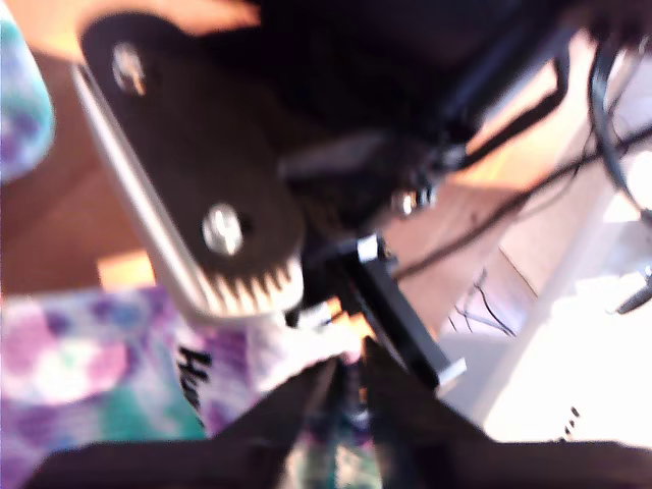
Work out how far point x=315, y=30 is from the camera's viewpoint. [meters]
0.109
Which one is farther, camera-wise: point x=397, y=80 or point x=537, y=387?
point x=537, y=387
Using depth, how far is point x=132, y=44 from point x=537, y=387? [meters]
0.369
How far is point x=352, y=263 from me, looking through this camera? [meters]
0.173
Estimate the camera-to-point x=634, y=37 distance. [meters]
0.085
